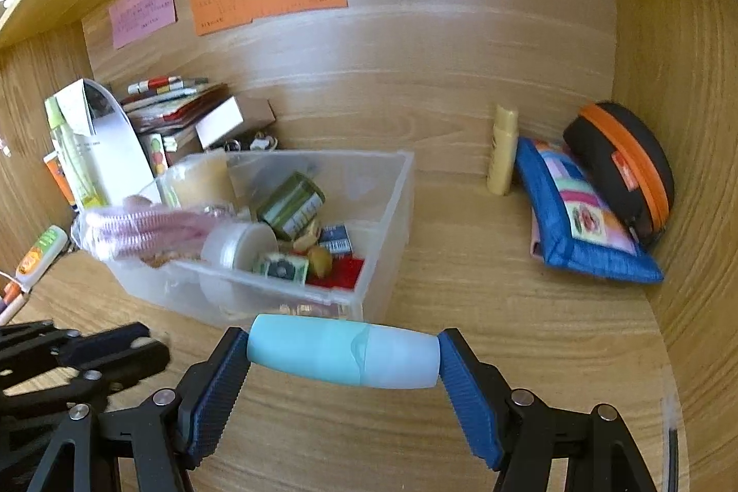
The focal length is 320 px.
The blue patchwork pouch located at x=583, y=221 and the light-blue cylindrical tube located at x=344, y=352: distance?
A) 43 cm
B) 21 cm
B

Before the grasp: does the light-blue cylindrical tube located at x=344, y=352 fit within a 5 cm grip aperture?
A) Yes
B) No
A

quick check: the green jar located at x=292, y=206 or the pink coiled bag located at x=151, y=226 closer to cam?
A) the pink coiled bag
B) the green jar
A

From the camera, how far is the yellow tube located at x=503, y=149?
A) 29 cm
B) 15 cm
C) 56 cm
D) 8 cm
A

